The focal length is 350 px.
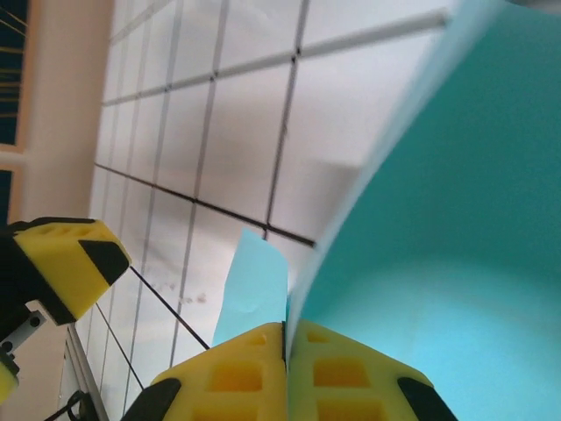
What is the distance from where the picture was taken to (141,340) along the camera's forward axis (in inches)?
14.06

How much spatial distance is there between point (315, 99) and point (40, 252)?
166 millimetres

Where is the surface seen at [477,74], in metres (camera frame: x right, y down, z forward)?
(0.069, -0.049, 0.120)

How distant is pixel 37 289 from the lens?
19.2 centimetres

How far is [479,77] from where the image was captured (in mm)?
119

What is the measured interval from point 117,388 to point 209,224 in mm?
283

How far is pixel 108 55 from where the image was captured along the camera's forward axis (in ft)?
1.898

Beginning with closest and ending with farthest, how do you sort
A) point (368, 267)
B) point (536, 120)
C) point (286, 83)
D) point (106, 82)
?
point (536, 120) → point (368, 267) → point (286, 83) → point (106, 82)

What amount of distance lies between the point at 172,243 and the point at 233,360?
0.258 metres

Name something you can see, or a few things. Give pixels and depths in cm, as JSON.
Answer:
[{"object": "sheet", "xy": [456, 264], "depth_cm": 12.1}]

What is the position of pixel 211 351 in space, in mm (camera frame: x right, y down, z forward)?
(-15, 30, 75)

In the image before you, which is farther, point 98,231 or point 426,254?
point 98,231

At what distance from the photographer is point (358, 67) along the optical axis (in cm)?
16.1

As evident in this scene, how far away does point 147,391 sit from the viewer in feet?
0.200

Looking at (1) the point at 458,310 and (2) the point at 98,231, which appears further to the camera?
(2) the point at 98,231

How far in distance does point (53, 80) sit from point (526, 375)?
0.726 m

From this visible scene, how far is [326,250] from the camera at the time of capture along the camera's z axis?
0.554 ft

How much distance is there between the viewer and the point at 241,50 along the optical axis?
0.244 meters
